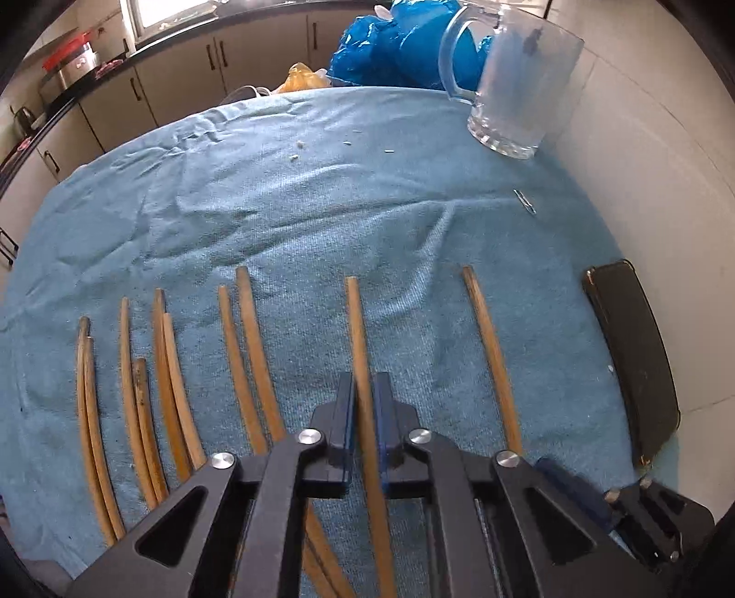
[request] Is point column 257, row 440 more in the foreground than point column 415, row 120?
[reply] Yes
[request] In this picture, how far from the camera is point column 161, row 496? (in m) Roughly is fine. Leave out the unit.
[reply] 0.09
[request] Need the closer of point column 292, row 333 and point column 419, row 228 to the camera.
[reply] point column 292, row 333
[request] Which is further off, point column 308, row 448 or point column 446, row 361?
[reply] point column 446, row 361
